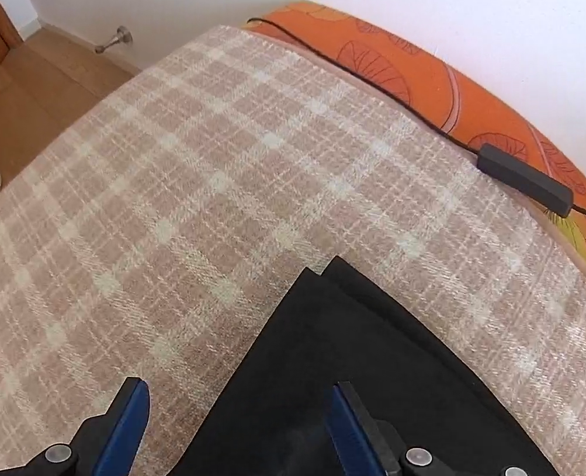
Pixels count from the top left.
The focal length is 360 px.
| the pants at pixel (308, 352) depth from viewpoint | 136 mm |
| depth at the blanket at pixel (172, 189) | 179 mm |
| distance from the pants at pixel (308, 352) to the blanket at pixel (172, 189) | 106 mm |
